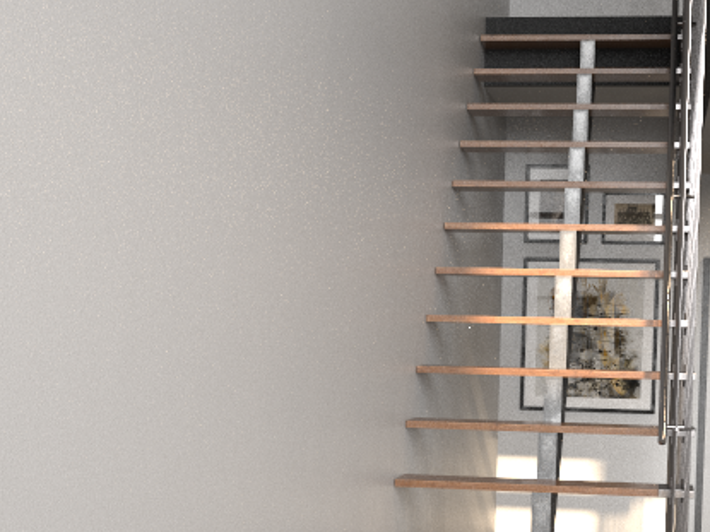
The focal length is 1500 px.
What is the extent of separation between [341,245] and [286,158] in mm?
763

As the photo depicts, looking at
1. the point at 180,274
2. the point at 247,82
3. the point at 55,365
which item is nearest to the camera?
the point at 55,365

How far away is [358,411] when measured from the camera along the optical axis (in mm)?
5198

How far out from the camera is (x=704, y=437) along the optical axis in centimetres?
1060

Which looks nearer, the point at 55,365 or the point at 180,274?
the point at 55,365

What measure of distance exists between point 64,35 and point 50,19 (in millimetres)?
60

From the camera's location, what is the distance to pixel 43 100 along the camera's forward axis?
101 inches

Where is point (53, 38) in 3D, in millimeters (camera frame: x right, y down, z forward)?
(-507, -379, 2618)

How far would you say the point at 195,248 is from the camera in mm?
3387

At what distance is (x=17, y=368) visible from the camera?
8.07 ft

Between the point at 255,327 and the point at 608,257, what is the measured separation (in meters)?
6.06

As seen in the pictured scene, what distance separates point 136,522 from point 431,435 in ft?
13.0

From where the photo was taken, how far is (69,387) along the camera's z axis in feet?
8.76

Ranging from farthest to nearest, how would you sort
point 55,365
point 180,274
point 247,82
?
point 247,82
point 180,274
point 55,365

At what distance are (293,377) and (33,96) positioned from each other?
6.15 feet

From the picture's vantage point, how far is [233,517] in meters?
3.69

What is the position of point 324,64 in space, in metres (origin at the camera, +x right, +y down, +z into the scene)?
(-0.09, -0.60, 4.62)

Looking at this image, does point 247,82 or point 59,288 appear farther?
point 247,82

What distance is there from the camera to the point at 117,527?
290 centimetres

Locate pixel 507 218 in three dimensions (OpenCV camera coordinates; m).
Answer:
(0.99, -0.30, 9.78)

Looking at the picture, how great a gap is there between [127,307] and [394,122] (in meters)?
2.98

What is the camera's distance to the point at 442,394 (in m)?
7.19
